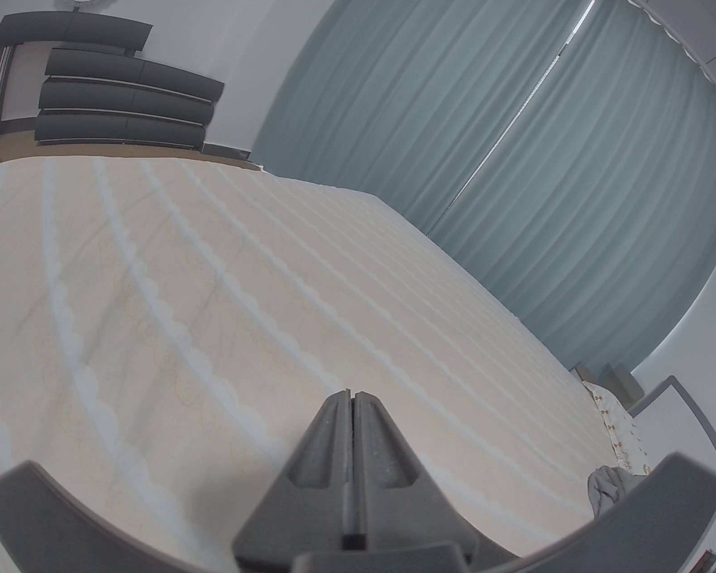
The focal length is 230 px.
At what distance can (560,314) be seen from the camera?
1117 mm

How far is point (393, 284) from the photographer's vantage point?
1.414 feet

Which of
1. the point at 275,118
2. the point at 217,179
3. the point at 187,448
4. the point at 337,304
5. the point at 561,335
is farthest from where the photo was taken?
the point at 275,118

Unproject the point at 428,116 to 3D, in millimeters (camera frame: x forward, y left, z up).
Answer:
(1150, -423, 999)

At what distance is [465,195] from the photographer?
3.934 ft

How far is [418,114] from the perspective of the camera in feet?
3.835

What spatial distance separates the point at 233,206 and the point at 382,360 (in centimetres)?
30.9

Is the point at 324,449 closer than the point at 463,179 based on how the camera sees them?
Yes

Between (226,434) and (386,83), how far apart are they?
5.798 feet

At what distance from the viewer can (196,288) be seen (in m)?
0.189

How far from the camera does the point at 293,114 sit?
5.013 ft

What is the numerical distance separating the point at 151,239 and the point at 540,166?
1549 millimetres

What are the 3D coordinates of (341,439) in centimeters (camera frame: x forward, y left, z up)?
(6.7, 0.5, -5.0)

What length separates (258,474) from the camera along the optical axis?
0.379 feet

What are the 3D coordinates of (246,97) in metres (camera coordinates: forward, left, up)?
(1.356, 0.855, 1.446)

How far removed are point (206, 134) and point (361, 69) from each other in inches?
49.38

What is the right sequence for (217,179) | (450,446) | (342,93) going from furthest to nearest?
(342,93) → (217,179) → (450,446)

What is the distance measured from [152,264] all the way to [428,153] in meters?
1.424

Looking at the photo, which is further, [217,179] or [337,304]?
[217,179]

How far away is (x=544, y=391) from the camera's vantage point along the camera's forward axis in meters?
0.490

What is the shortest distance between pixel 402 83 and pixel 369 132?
38.4 cm

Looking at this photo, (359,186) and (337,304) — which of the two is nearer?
(337,304)

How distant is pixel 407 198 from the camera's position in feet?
4.410
